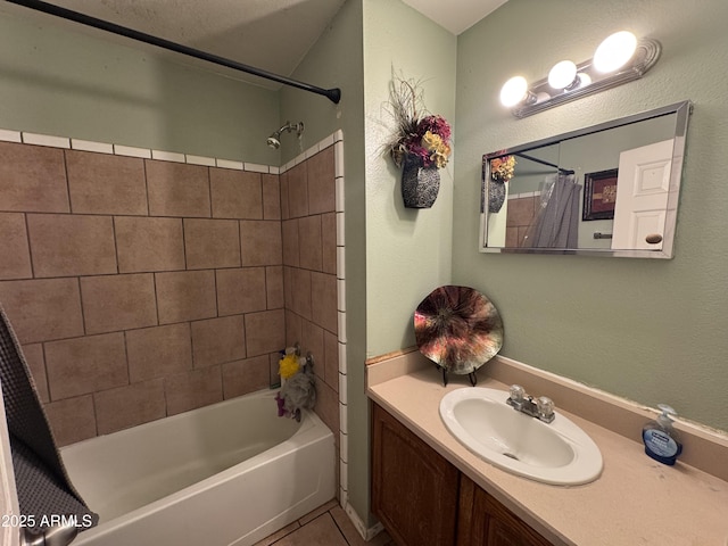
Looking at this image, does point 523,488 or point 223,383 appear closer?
point 523,488

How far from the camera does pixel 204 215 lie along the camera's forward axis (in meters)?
1.59

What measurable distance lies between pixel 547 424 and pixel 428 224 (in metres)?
0.87

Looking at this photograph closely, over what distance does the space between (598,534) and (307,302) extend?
132cm

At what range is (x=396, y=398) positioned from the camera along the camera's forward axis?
1.10 meters

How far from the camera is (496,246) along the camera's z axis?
1217mm

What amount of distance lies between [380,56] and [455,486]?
1.51m

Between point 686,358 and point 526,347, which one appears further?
point 526,347

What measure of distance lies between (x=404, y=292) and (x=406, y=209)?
0.36 metres

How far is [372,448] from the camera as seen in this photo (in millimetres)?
1218

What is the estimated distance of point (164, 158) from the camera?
4.84 ft

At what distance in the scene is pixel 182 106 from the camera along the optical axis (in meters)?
1.51

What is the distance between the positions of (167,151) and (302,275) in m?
0.94

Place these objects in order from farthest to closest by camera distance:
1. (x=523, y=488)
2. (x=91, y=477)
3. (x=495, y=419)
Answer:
1. (x=91, y=477)
2. (x=495, y=419)
3. (x=523, y=488)

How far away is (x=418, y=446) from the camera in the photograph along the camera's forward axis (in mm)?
983

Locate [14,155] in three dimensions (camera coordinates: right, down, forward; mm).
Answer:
(-1466, -494, 1194)

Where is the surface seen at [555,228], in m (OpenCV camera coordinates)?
(0.69, -0.16, 1.03)

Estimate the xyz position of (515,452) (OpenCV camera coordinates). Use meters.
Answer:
(0.54, 0.64, 1.01)

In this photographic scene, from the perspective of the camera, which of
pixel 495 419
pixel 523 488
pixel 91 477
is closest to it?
pixel 523 488

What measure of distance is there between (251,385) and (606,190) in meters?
2.01

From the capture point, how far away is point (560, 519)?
632mm

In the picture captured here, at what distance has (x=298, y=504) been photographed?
4.45 ft

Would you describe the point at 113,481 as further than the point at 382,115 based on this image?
Yes
